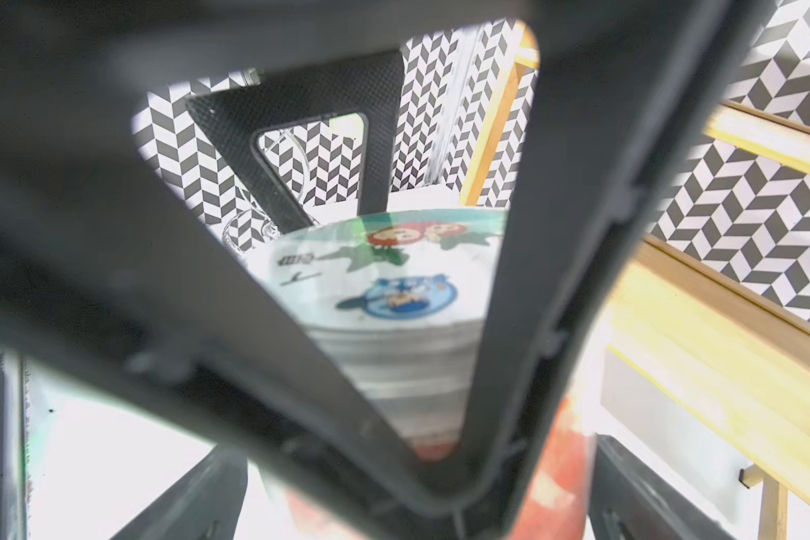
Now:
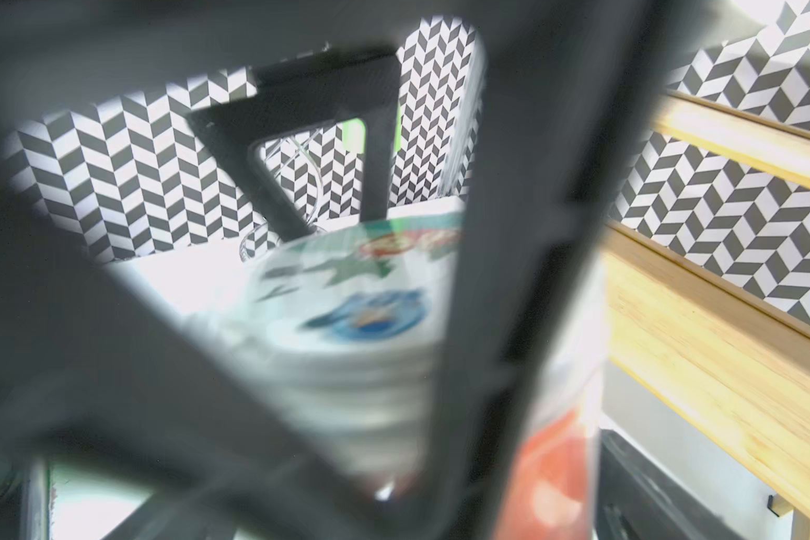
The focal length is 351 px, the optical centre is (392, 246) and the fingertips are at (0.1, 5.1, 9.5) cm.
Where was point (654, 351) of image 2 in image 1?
[640, 330]
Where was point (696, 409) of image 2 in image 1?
[680, 385]
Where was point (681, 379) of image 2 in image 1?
[665, 357]
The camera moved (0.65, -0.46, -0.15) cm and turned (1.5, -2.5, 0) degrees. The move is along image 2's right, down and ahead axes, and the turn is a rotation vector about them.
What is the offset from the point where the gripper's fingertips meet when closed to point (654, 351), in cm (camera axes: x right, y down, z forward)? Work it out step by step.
Same point in image 1: (640, 330)
Lens distortion: small, but non-square pixels can throw off triangulation
Depth by eye ≈ 25.7 cm
Right of the camera ≈ 19.1 cm
Down from the camera ≈ 7.1 cm
From the fingertips = (right, down, depth) − fingertips = (19.1, 7.1, 25.7) − (0.1, 5.1, 9.5) = (19.0, 2.0, 16.2) cm
Between the fingers? no
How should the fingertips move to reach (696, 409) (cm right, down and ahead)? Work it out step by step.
Same point in image 1: (680, 385)
Lens distortion: small, but non-square pixels can throw off triangulation
Depth by eye ≈ 21.7 cm
Right of the camera ≈ 18.7 cm
Down from the camera ≈ 9.4 cm
From the fingertips = (right, down, depth) − fingertips = (18.7, 9.4, 21.7) − (0.1, 5.1, 9.5) = (18.6, 4.3, 12.2) cm
Between the fingers? no
